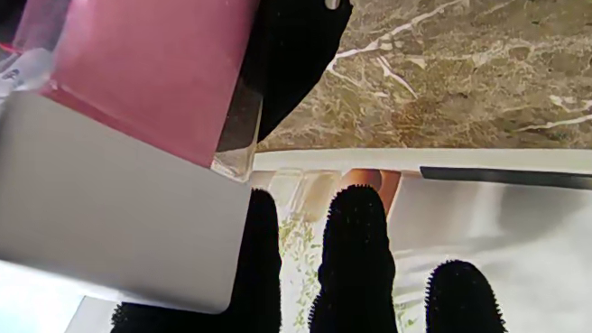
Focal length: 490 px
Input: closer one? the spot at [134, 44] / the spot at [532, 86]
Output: The spot at [134, 44]
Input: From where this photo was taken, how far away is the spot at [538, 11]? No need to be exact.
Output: 403 mm
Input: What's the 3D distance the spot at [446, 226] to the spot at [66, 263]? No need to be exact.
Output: 647 mm
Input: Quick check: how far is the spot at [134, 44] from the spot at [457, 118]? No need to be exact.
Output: 501 mm
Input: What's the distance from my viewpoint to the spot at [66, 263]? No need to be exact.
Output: 89 mm
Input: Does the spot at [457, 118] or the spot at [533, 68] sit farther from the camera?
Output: The spot at [457, 118]
